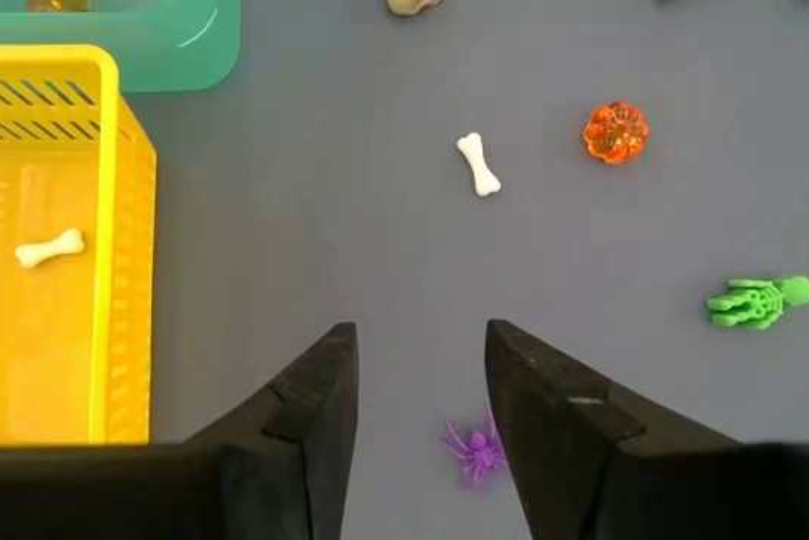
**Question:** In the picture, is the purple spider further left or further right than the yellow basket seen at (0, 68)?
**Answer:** right

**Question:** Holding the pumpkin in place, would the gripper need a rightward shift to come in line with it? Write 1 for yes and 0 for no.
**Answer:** 1

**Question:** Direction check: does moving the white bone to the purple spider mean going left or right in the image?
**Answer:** right

